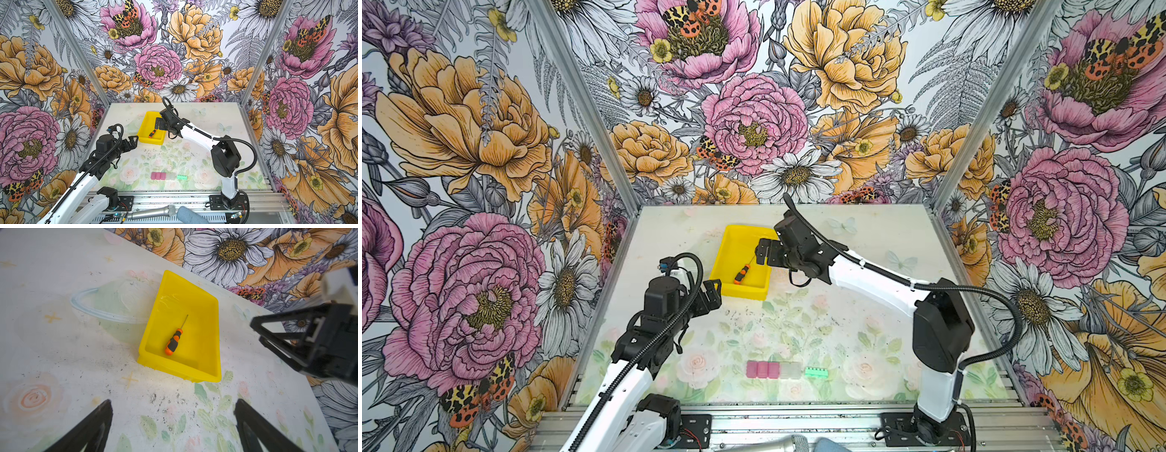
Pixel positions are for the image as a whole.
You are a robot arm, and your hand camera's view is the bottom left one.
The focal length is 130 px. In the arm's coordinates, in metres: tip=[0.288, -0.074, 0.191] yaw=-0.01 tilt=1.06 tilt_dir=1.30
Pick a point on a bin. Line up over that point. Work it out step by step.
Bin: pixel (199, 336)
Where the gripper would land: (133, 413)
Error right in the picture ≈ 0.167 m
Error up in the picture ≈ 0.192 m
Picture right, in the arm's axes = (cos(yaw), sin(yaw)) = (cos(-0.01), sin(-0.01)) = (1.000, -0.010)
Picture up, in the arm's axes = (-sin(yaw), cos(yaw)) = (0.010, 1.000)
Move = error right × picture right + error up × picture up = 0.167 × (1.000, -0.010) + 0.192 × (0.010, 1.000) = (0.169, 0.190) m
New position = tip + move = (0.288, -0.074) + (0.169, 0.190) = (0.457, 0.116) m
Distance to move = √(0.169² + 0.190²) = 0.254 m
Lined up already (within 0.02 m)? 0.254 ≥ 0.02, so no
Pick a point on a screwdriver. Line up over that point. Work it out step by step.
Screwdriver: pixel (173, 342)
Where the gripper would land: (133, 413)
Error right in the picture ≈ 0.070 m
Error up in the picture ≈ 0.142 m
Picture right, in the arm's axes = (cos(yaw), sin(yaw)) = (cos(-0.01), sin(-0.01)) = (1.000, -0.010)
Picture up, in the arm's axes = (-sin(yaw), cos(yaw)) = (0.010, 1.000)
Move = error right × picture right + error up × picture up = 0.070 × (1.000, -0.010) + 0.142 × (0.010, 1.000) = (0.071, 0.141) m
New position = tip + move = (0.288, -0.074) + (0.071, 0.141) = (0.359, 0.067) m
Distance to move = √(0.071² + 0.141²) = 0.158 m
Lined up already (within 0.02 m)? 0.158 ≥ 0.02, so no
